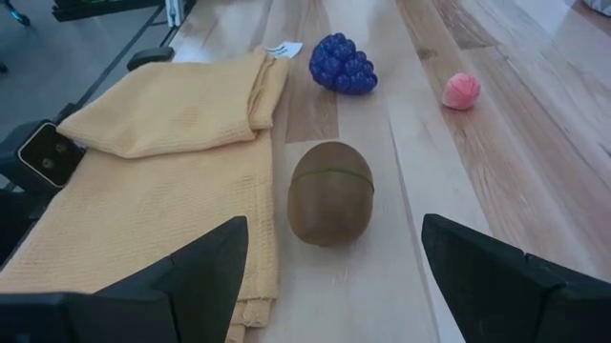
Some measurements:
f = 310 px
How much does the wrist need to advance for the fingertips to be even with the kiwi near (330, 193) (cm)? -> Estimated 5.9 centimeters.
